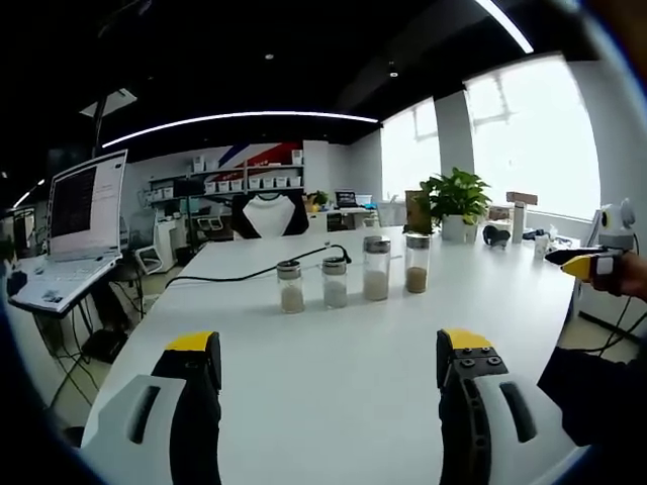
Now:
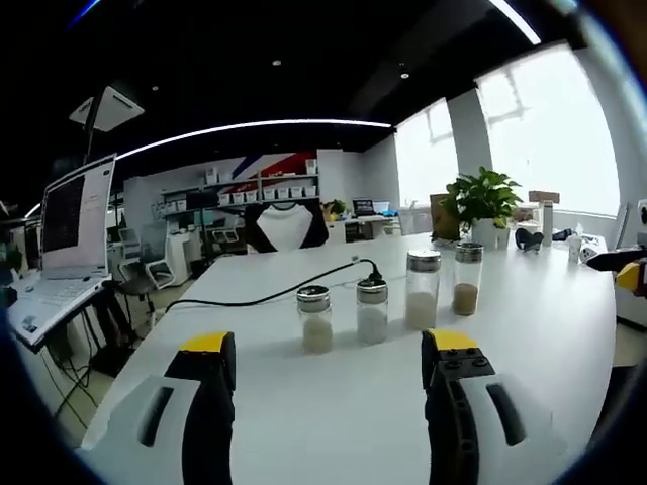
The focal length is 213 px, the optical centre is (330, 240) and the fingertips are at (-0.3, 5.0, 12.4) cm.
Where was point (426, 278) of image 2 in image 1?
[379, 259]
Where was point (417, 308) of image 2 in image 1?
[372, 283]
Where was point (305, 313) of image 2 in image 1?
[283, 280]
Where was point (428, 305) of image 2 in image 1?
[381, 281]
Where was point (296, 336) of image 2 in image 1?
[275, 303]
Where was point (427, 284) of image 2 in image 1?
[380, 264]
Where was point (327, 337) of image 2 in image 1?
[299, 300]
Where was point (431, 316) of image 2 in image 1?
[383, 290]
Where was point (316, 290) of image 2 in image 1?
[291, 263]
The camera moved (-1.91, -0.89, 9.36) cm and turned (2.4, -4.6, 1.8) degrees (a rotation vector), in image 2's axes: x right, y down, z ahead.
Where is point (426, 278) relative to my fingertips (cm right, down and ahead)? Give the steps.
Same point in image 1: (379, 259)
Lens distortion: too large to triangulate
Depth by eye: about 28.5 cm
Right of the camera: about 13.9 cm
Down from the camera: about 5.5 cm
From the fingertips = (right, down, depth) - fingertips = (13.9, 5.5, 28.5) - (-0.3, 5.0, 12.4) = (14.2, 0.5, 16.1) cm
Is that point where the fingertips would close? no
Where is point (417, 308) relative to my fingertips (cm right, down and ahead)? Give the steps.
Same point in image 1: (372, 283)
Lens distortion: too large to triangulate
Depth by eye: about 29.6 cm
Right of the camera: about 13.3 cm
Down from the camera: about 10.5 cm
From the fingertips = (right, down, depth) - fingertips = (13.3, 10.5, 29.6) - (-0.3, 5.0, 12.4) = (13.6, 5.5, 17.2) cm
Is that point where the fingertips would close? no
